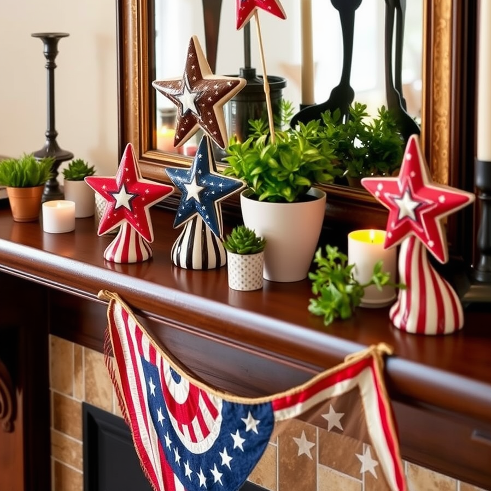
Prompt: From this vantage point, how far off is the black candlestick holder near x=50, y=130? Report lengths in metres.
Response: I'd estimate 1.81 meters.

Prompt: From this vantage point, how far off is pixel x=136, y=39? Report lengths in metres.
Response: I'd estimate 1.74 meters.

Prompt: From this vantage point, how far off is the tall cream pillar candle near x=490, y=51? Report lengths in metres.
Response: I'd estimate 1.35 meters.

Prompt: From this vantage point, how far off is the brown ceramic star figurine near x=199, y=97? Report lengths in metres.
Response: I'd estimate 1.55 meters.

